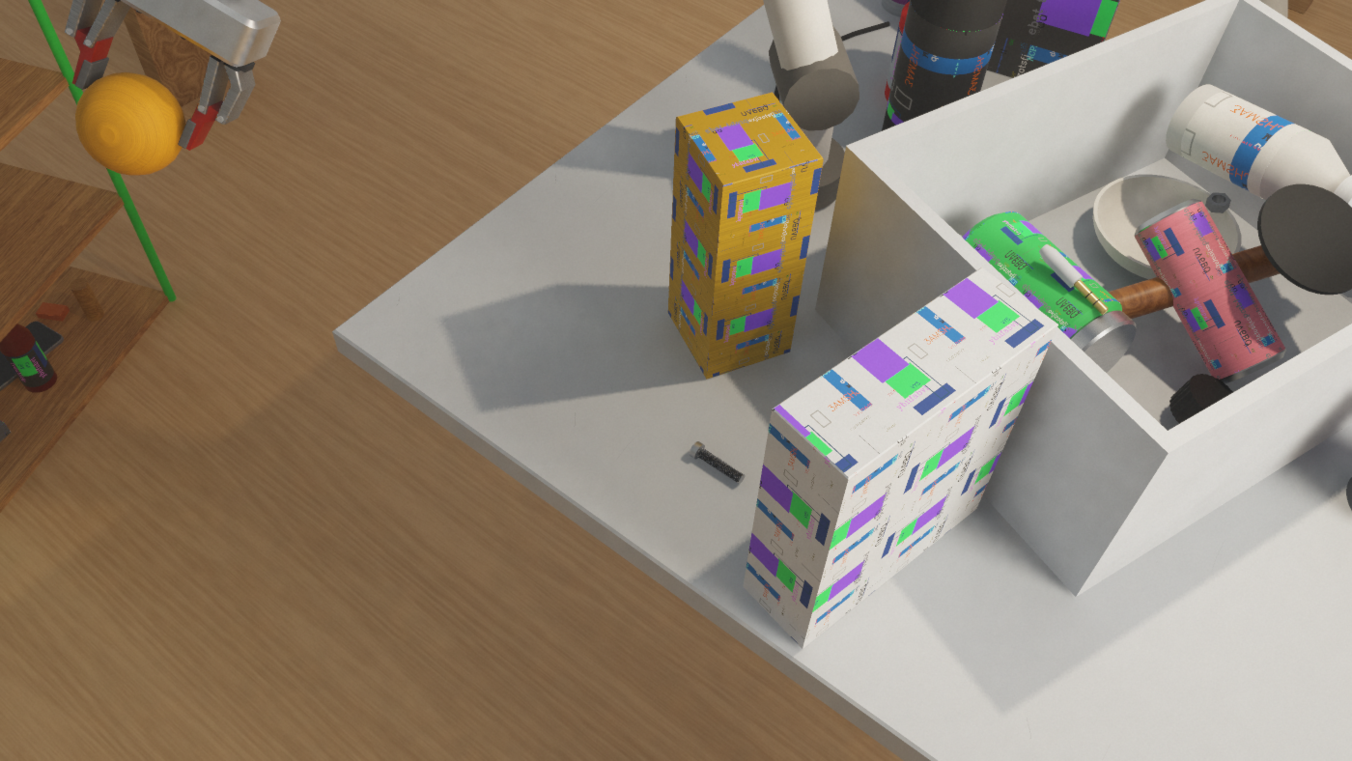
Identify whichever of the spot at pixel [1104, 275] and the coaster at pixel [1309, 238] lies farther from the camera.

the spot at pixel [1104, 275]

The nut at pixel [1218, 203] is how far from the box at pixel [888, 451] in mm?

524 mm

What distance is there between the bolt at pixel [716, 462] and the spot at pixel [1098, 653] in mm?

284 mm

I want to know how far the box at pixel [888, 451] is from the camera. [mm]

603 mm

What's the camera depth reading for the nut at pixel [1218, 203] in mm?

957 mm

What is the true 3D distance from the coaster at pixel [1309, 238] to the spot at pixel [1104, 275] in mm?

176 mm

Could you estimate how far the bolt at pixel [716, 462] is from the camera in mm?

822 mm

